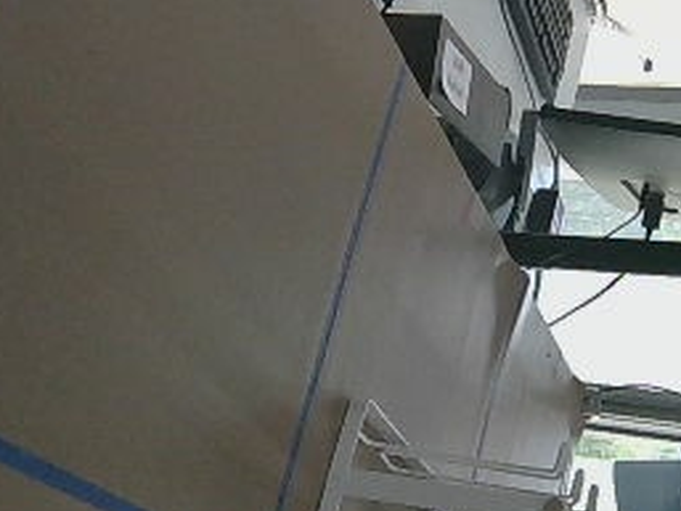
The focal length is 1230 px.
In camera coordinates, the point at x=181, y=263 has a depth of 68 cm.
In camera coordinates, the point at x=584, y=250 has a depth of 139 cm.
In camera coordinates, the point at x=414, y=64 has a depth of 110 cm.
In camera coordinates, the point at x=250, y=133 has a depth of 74 cm.
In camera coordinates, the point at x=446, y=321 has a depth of 108 cm.
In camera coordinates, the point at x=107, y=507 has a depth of 64 cm.
